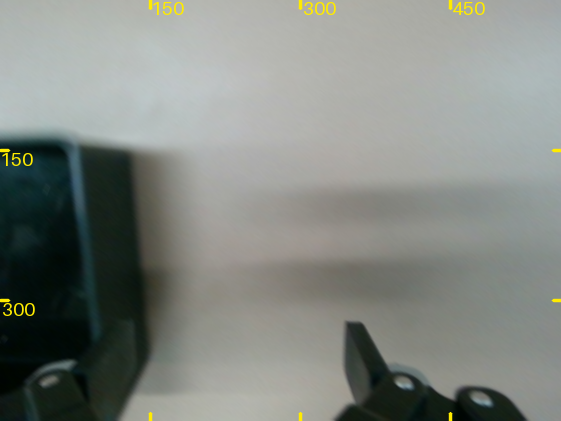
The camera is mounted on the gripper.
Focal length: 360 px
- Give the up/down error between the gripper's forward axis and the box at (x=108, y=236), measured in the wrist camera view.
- up by 1.9 centimetres
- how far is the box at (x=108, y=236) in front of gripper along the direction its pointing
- approx. 11.6 centimetres
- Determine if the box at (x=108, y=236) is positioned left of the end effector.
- yes
